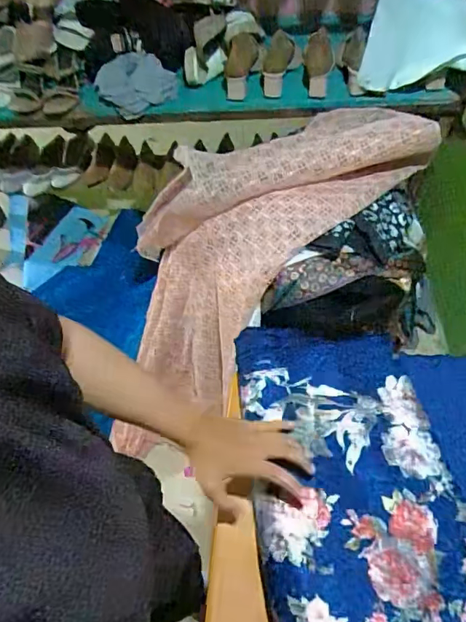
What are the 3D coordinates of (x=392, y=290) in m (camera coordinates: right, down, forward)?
(0.304, -0.039, 0.874)

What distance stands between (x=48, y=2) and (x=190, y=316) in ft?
2.755

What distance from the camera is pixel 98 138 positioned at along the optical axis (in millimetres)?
1696

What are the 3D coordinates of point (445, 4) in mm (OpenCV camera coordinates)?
(458, -657, 971)

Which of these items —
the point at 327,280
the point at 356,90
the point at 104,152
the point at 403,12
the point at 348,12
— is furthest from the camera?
the point at 104,152

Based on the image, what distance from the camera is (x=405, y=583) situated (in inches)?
19.34

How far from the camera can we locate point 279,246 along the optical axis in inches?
35.36

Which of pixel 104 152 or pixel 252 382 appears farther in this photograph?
pixel 104 152

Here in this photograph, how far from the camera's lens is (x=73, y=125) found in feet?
3.894

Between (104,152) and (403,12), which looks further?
(104,152)

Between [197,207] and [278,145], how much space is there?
235 mm

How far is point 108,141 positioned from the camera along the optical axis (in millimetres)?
1690

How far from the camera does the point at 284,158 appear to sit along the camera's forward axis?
3.062 feet

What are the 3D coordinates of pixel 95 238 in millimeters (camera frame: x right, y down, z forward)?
(-490, -262, 1683)

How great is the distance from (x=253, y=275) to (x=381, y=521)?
50.7cm

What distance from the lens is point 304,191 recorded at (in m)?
0.943

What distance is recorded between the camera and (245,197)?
94.2 cm

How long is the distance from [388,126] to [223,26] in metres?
0.473

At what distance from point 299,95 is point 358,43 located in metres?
0.180

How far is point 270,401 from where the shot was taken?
624 mm

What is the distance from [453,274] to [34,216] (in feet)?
4.832

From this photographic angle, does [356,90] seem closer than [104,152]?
Yes

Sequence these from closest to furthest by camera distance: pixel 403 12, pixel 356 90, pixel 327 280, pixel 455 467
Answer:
pixel 455 467 → pixel 327 280 → pixel 403 12 → pixel 356 90
